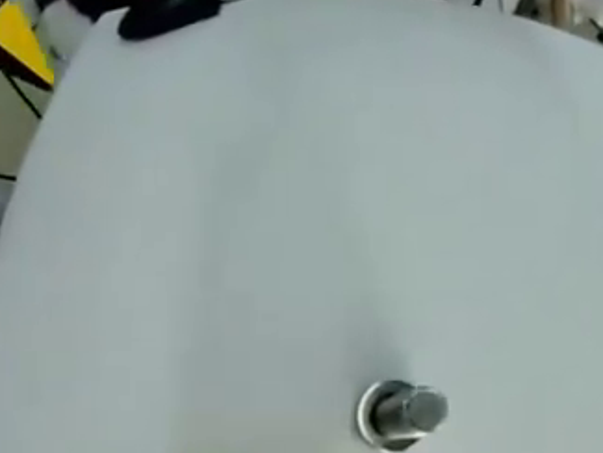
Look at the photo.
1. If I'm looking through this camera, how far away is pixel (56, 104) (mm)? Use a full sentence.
Pixel (56, 104) sits 306 mm from the camera.
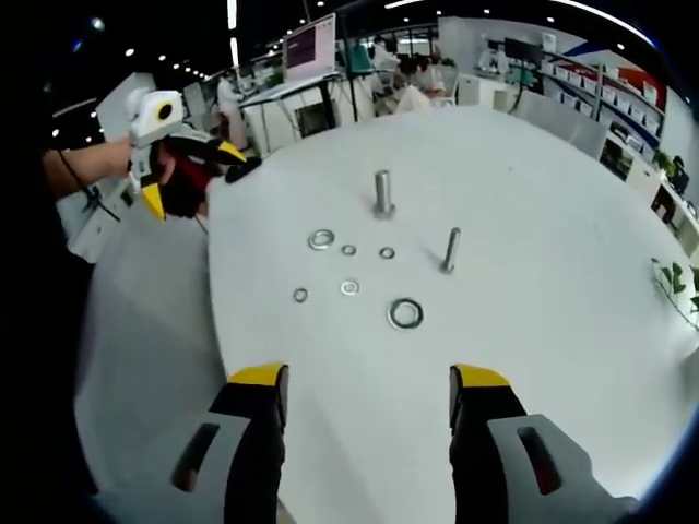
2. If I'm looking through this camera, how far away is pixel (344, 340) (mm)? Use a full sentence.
Pixel (344, 340) sits 210 mm from the camera.
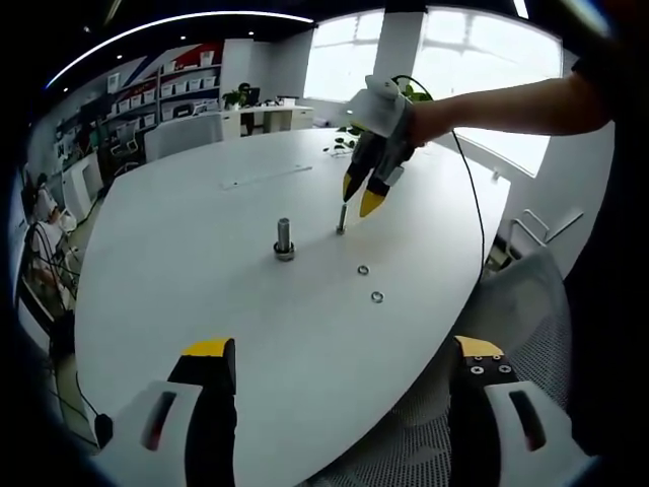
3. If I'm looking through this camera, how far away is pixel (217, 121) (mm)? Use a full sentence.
Pixel (217, 121) sits 845 mm from the camera.
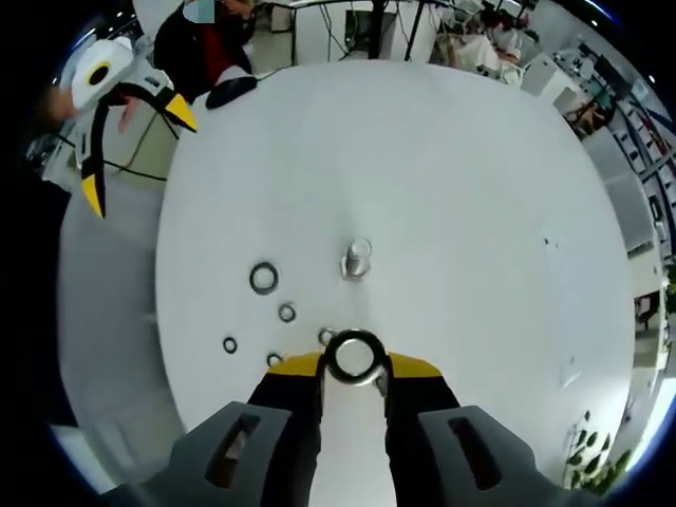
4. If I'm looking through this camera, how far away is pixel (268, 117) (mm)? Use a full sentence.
Pixel (268, 117) sits 294 mm from the camera.
